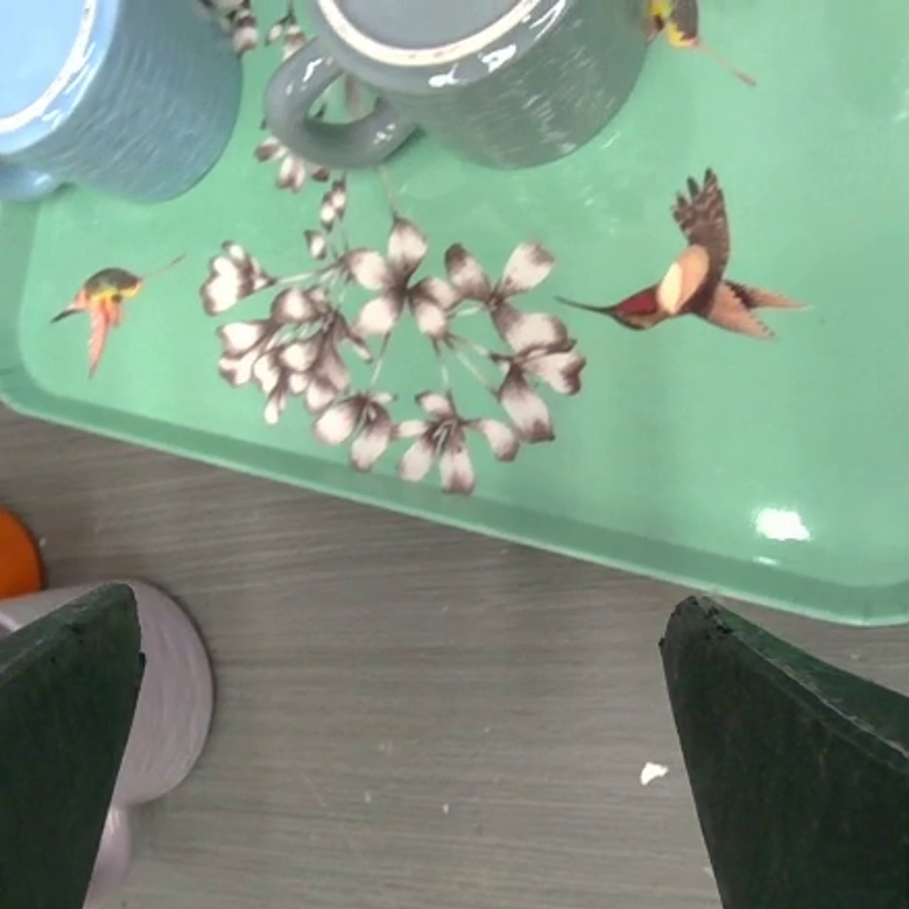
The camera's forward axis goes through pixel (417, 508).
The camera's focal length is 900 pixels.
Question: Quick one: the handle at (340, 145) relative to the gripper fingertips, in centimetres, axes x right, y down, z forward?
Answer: (-2.6, -15.4, 18.7)

